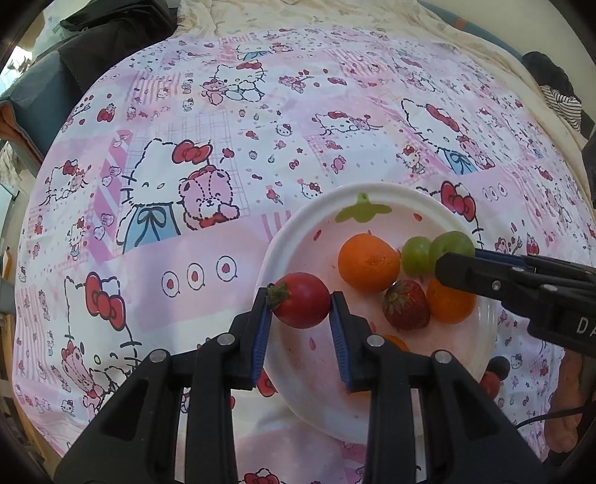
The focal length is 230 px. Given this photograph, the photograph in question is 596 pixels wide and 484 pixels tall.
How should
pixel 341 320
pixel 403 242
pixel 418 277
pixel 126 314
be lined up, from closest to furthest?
1. pixel 341 320
2. pixel 126 314
3. pixel 418 277
4. pixel 403 242

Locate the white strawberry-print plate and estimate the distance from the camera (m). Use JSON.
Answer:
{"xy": [309, 216], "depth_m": 0.165}

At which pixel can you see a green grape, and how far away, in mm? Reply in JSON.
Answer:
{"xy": [415, 255], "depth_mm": 159}

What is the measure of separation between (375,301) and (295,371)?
0.250 ft

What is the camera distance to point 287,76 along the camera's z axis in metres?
0.270

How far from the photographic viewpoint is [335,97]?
254 millimetres

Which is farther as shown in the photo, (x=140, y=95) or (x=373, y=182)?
(x=140, y=95)

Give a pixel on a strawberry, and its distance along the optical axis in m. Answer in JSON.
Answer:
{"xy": [406, 305], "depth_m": 0.135}

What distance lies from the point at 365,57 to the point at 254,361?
47.0cm

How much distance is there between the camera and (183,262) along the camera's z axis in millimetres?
147

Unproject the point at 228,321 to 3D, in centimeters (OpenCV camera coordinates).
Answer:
(-4.7, 5.5, 14.0)

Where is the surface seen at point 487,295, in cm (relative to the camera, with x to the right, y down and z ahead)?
(9.5, 2.9, 8.5)

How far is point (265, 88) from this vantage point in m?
0.254

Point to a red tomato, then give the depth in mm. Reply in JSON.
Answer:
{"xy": [303, 304], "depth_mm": 103}

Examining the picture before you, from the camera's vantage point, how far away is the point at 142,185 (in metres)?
0.173

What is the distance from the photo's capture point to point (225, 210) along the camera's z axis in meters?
0.161

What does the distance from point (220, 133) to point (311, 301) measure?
0.632 feet

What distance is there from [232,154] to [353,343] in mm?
183

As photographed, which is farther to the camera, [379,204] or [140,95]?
[140,95]

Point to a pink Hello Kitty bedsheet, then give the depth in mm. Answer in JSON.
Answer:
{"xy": [186, 168], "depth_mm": 181}

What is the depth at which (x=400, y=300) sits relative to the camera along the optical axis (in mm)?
137

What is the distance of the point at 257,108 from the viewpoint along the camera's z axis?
0.233 meters
